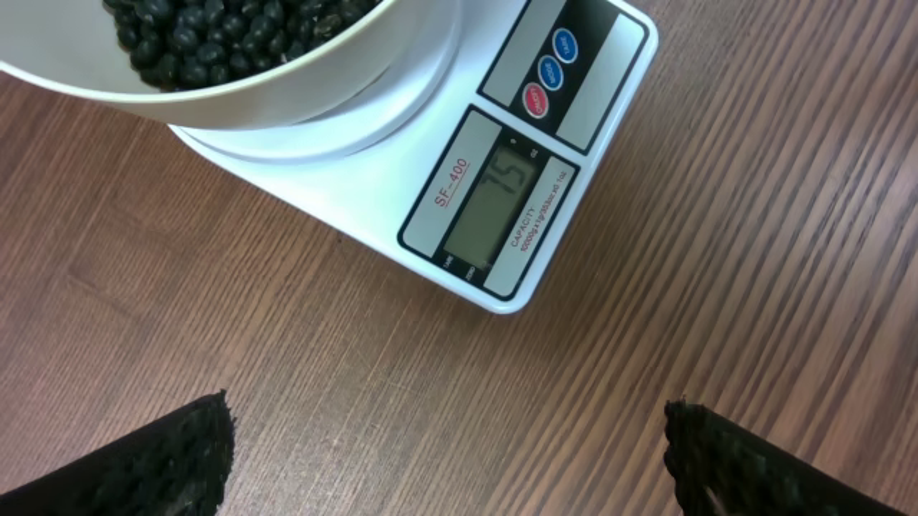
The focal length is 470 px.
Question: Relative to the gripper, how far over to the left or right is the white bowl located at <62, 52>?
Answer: left 130 millimeters

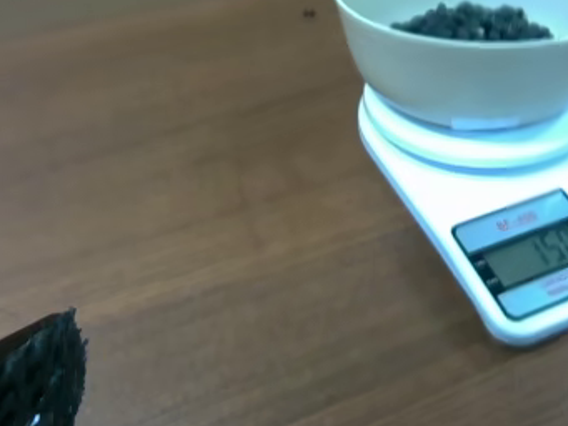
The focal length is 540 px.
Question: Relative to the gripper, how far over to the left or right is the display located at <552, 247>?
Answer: right 98 millimeters

